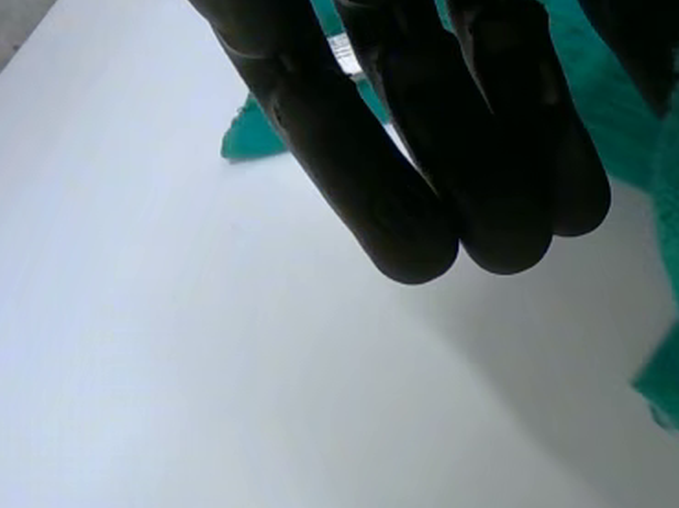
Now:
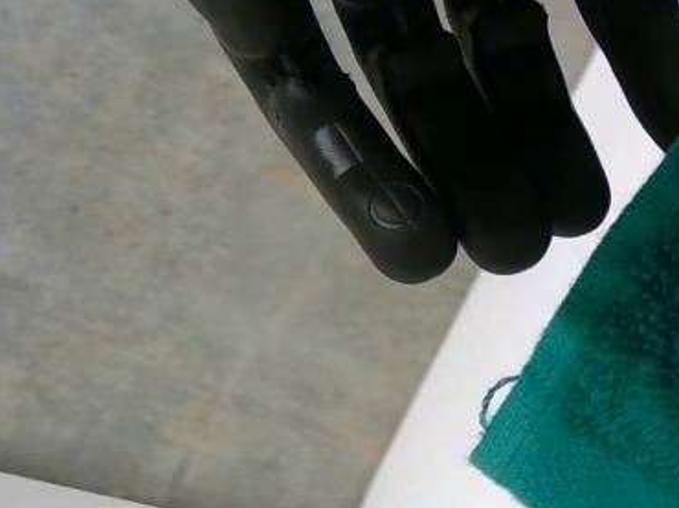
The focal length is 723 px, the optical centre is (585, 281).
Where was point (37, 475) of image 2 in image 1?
out of view
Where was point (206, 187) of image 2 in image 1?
out of view
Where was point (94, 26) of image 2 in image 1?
out of view
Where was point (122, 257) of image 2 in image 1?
out of view
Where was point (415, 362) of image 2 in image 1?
out of view
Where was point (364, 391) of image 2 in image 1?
out of view
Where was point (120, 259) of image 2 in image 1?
out of view
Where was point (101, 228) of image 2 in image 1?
out of view
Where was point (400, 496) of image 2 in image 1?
out of view
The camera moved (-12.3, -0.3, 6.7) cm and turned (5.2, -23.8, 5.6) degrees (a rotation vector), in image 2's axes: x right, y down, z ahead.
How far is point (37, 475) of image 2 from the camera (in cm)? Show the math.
In image 1: out of view, so can't triangulate
Estimated depth ≈ 48.4 cm
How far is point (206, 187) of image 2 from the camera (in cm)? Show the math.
In image 1: out of view, so can't triangulate
Estimated depth ≈ 48.7 cm
